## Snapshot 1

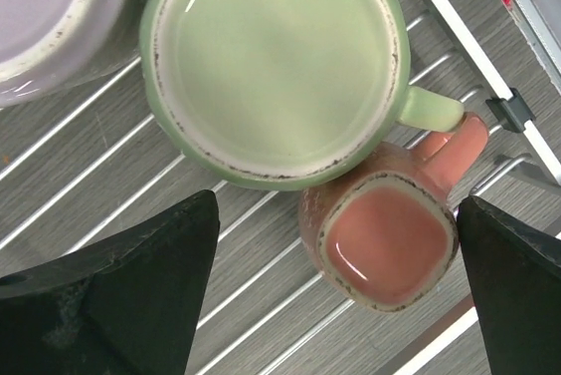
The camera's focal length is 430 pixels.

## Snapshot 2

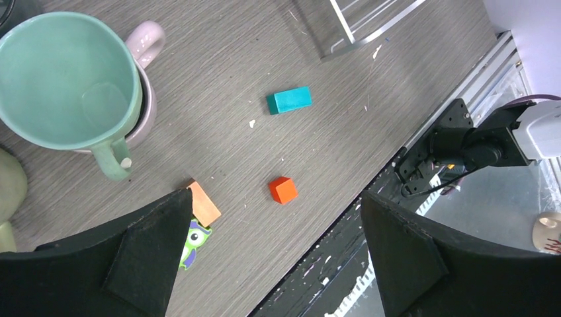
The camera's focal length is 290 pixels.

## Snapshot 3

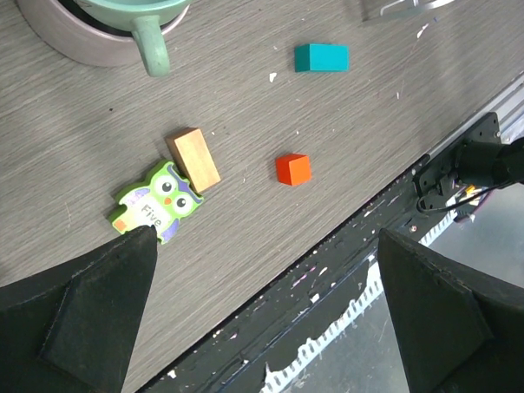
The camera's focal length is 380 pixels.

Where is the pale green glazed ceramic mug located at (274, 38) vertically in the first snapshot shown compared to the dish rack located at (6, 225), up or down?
up

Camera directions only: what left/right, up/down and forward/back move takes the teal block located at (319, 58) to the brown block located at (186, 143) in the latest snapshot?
0.116 meters to the left, 0.089 meters down, 0.055 meters back

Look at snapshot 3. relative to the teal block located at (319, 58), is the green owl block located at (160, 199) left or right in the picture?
left

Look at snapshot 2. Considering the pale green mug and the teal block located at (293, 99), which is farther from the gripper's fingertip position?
the teal block

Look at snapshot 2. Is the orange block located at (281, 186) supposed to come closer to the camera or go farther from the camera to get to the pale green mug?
closer

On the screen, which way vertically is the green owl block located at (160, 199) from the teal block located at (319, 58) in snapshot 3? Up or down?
down

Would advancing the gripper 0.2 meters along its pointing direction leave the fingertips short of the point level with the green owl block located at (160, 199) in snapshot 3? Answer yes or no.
no

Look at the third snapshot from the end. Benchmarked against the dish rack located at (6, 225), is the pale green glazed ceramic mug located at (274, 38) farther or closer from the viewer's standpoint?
closer

